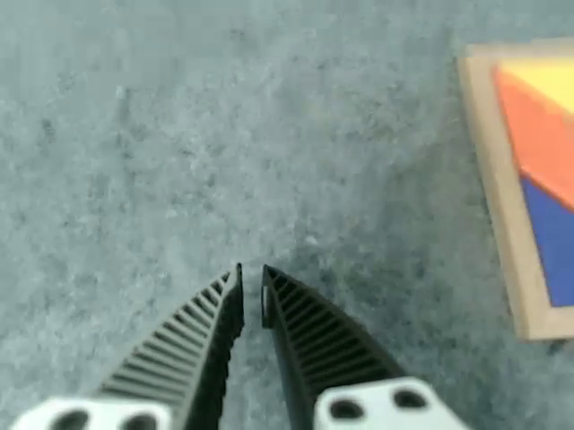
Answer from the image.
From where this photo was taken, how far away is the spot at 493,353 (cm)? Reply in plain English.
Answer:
The spot at 493,353 has a depth from the camera of 14.2 cm.
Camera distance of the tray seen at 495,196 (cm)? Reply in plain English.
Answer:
The tray seen at 495,196 appears at a camera distance of 15.7 cm.
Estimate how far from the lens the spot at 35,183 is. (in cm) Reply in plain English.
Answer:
Along the camera's viewing axis, the spot at 35,183 is 16.4 cm out.
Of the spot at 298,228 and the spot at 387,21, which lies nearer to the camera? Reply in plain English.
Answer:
The spot at 298,228 and the spot at 387,21 differ in depth, and the closer of them is the spot at 298,228.
